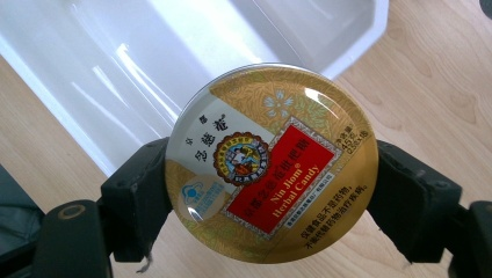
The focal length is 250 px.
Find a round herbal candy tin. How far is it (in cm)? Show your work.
Position in the image: (270, 162)
Opposite edges: (225, 255), (316, 74)
Apparent size = √((316 − 225)² + (255 − 74)²) = 203 px
Real size ≈ 6.0 cm
Distance from the camera = focal length × real size / apparent size = 250 × 6.0 / 203 = 7.4 cm
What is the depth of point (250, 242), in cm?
7.8
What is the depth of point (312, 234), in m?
0.08
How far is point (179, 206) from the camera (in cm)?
7.4
